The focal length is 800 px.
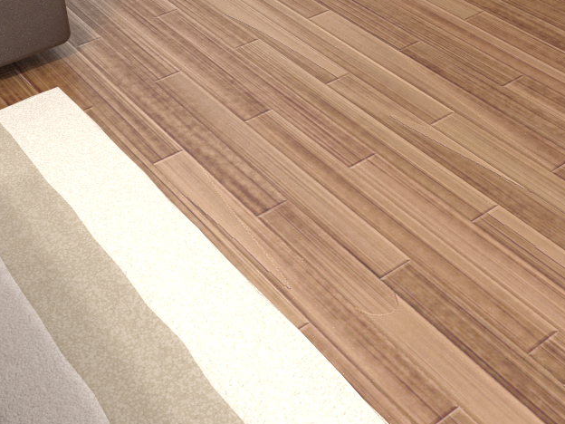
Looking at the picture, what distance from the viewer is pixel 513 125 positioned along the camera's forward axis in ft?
6.31

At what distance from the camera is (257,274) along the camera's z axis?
1.58m

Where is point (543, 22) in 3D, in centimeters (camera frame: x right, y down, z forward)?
(74, -54, 227)

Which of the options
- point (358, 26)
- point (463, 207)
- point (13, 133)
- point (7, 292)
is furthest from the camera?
point (358, 26)

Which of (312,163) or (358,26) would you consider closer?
(312,163)

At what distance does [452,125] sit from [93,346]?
991 mm

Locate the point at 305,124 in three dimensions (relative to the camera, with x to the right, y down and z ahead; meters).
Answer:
(0.06, -0.21, 1.93)

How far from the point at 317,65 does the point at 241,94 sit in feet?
0.77

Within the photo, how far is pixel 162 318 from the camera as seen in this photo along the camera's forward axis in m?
1.49

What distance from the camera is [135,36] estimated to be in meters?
2.23

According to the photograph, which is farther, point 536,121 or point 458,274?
point 536,121

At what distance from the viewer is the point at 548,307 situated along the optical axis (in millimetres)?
1521

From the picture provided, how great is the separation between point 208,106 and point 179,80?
144mm

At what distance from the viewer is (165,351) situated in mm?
1440

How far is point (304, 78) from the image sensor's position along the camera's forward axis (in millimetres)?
2074

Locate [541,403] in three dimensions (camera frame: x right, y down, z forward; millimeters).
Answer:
(431, 317, 1373)

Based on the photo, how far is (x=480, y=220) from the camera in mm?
1688

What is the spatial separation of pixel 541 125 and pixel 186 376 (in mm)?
1058

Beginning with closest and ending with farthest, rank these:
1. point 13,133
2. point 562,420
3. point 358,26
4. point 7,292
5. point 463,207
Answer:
point 562,420
point 7,292
point 463,207
point 13,133
point 358,26

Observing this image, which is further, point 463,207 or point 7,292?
point 463,207

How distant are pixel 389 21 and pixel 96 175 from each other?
989 millimetres

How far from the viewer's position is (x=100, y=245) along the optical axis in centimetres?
163

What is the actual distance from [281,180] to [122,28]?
804 millimetres
